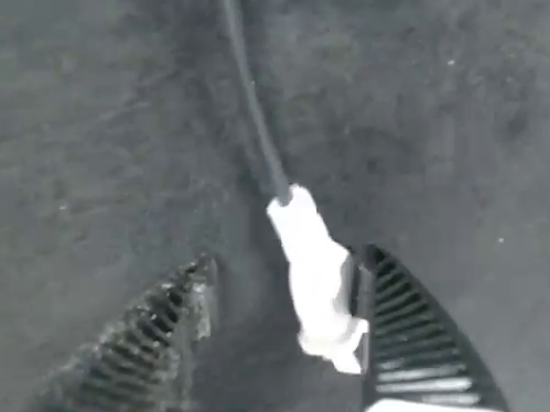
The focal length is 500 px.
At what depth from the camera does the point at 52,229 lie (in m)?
0.11

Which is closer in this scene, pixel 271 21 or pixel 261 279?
pixel 271 21

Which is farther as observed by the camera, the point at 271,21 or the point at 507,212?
the point at 507,212

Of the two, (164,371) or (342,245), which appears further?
(342,245)

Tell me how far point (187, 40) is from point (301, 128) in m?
0.03

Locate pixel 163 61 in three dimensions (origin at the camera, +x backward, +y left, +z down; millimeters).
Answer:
(-102, 23, -30)

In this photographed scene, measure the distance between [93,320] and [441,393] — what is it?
0.273ft

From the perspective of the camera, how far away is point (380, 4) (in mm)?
106

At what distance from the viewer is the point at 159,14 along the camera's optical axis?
0.10 m

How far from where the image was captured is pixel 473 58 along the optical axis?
115mm

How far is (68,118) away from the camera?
102 mm

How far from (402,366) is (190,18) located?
7.8cm

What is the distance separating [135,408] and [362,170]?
0.237ft

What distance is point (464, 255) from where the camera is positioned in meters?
0.14

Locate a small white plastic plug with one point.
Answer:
(317, 281)

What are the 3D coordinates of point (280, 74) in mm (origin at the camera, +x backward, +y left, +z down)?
(-108, -1, -28)

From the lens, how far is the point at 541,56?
11.9 cm

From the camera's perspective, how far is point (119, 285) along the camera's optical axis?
121 mm
